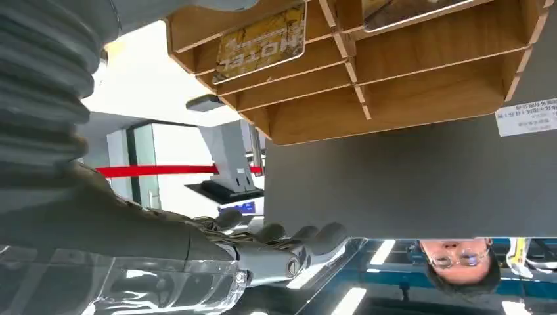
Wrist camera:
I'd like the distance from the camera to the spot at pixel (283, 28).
roughly 14 centimeters
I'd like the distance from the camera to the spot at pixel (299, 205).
roughly 34 centimeters
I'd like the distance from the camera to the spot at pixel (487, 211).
roughly 26 centimeters
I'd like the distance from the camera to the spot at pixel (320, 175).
roughly 34 centimeters
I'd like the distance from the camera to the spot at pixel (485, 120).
roughly 28 centimeters
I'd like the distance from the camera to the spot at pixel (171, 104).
roughly 57 centimeters
